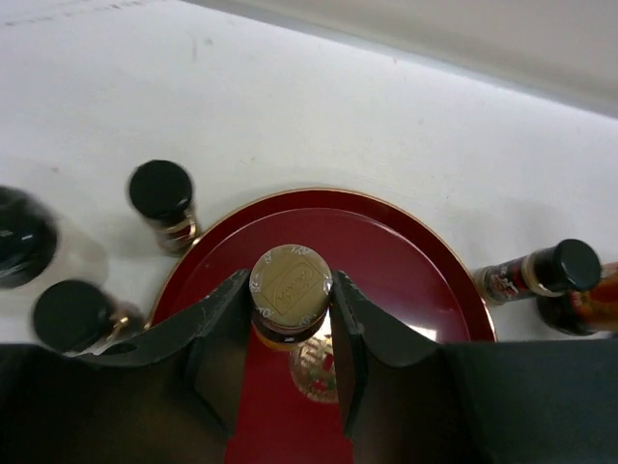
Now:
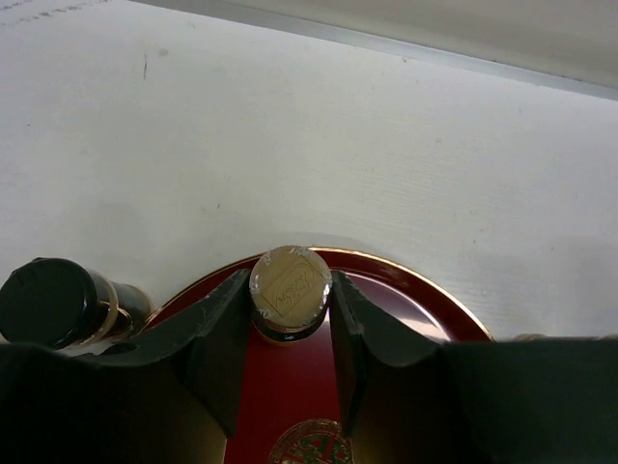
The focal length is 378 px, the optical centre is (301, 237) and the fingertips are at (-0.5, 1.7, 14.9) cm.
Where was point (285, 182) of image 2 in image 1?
[303, 144]
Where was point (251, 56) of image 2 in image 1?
[277, 49]
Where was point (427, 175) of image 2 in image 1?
[412, 146]
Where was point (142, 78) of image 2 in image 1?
[192, 60]
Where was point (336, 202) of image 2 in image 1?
[343, 161]
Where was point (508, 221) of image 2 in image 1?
[473, 184]
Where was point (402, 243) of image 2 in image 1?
[392, 195]
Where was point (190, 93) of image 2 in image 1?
[230, 73]
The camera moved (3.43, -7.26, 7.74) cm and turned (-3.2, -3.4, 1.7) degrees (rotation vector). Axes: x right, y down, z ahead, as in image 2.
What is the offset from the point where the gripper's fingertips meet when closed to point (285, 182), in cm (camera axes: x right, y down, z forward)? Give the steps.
Match in image 1: (303, 144)
Lens distortion: small
With the camera's turn undone = (303, 144) rotated by (3.2, 3.4, -1.7) degrees = (323, 121)
Parallax in y = 121 - 182 = -61 px
Pixels from centre = 121 - 237 = -116 px
Depth = (focal length × move down - pixels from centre × move ahead) / parallax = (378 × (-7.26) - (-116) × 7.74) / (-61) = (-2744.28 - (-897.84)) / (-61) = -1846.44 / (-61) = 30.3 cm
Right of the camera = (x - centre x) × depth / focal length = (285 - 301) × 30.3 / 378 = -1.3 cm
Down from the camera = (y - centre y) × depth / focal length = (182 - 237) × 30.3 / 378 = -4.4 cm
From the fingertips = (right, down, depth) - fingertips = (-1.3, -4.4, 30.3) - (-0.5, 1.7, 14.9) = (-0.8, -6.1, 15.4) cm
Between the fingers? no
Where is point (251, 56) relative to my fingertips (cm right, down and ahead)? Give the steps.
Match in image 1: (277, 49)
Lens distortion: small
With the camera's turn undone = (277, 49) rotated by (3.2, 3.4, -1.7) degrees = (293, 23)
Parallax in x = 293 - 251 = 42 px
Pixels from centre = 293 - 301 = -8 px
Depth = (focal length × move right - pixels from centre × move ahead) / parallax = (378 × 3.43 - (-8) × 7.74) / 42 = (1296.54 - (-61.92)) / 42 = 1358.46 / 42 = 32.3 cm
Right of the camera = (x - centre x) × depth / focal length = (251 - 301) × 32.3 / 378 = -4.3 cm
Down from the camera = (y - centre y) × depth / focal length = (56 - 237) × 32.3 / 378 = -15.5 cm
From the fingertips = (right, down, depth) - fingertips = (-4.3, -15.5, 32.3) - (-0.5, 1.7, 14.9) = (-3.8, -17.2, 17.4) cm
Between the fingers? no
